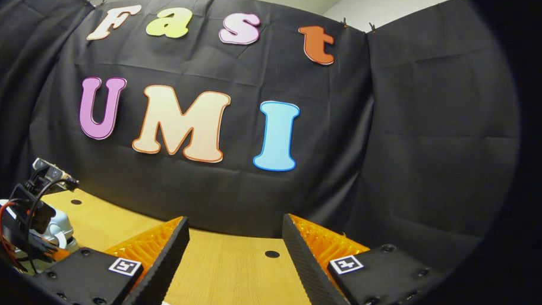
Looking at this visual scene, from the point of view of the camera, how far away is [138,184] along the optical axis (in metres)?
0.638

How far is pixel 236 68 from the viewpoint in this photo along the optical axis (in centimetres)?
75.5

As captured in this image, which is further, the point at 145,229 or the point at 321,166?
the point at 321,166

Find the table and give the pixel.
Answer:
(237, 285)

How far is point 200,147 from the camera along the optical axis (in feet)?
2.290

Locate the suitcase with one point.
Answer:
(59, 228)

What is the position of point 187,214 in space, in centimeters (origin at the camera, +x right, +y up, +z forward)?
(-33.2, -30.3, 69.9)

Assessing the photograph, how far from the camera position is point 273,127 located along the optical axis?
0.783m

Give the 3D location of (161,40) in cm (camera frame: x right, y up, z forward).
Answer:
(-51.2, 62.1, 66.2)

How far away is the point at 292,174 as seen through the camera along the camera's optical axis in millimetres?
798

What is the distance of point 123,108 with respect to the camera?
61.0 centimetres

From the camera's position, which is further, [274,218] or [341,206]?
[341,206]

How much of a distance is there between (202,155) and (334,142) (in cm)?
58.3

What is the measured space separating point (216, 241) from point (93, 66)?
113.2cm

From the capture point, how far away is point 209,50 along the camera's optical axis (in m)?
0.728

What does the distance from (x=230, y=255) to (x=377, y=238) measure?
65.8 cm

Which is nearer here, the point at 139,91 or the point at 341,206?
the point at 139,91

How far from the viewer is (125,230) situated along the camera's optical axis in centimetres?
50.6

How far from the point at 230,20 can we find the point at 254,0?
0.271 metres
